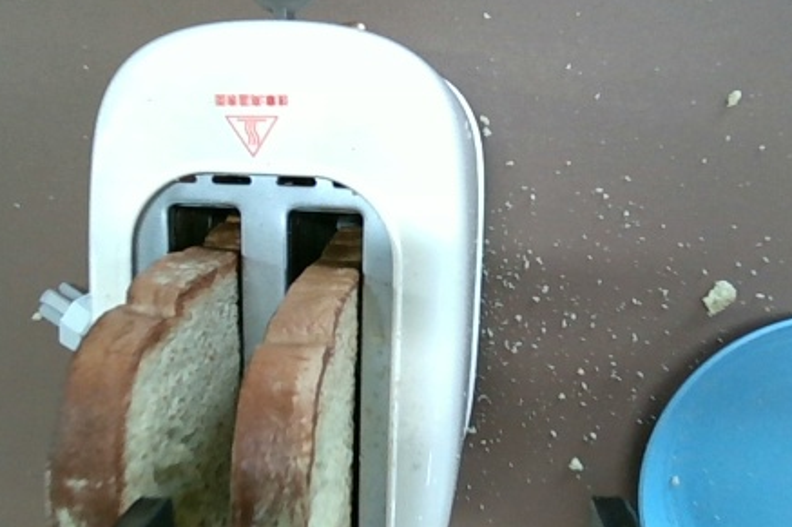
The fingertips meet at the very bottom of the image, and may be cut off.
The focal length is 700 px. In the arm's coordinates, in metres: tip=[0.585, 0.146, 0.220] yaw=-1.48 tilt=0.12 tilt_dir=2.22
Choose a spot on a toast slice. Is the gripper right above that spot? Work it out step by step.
Toast slice: pixel (290, 484)
Where the gripper would land: (419, 401)
Error right in the image ≈ -0.020 m
Error up in the image ≈ 0.009 m (measured parallel to the ground, though from here the point appears below the landing spot)
Image right, in the arm's axes = (cos(yaw), sin(yaw)) = (cos(-1.48), sin(-1.48)) = (0.091, -0.996)
Image up, in the arm's axes = (-sin(yaw), cos(yaw)) = (0.996, 0.091)
Move = error right × image right + error up × image up = -0.020 × (0.091, -0.996) + 0.009 × (0.996, 0.091) = (0.007, 0.021) m
Goal = tip + move = (0.585, 0.146) + (0.007, 0.021) = (0.592, 0.167) m
Length of the move = √(0.007² + 0.021²) = 0.022 m
Lined up (within 0.02 m)? 0.022 ≥ 0.02, so no
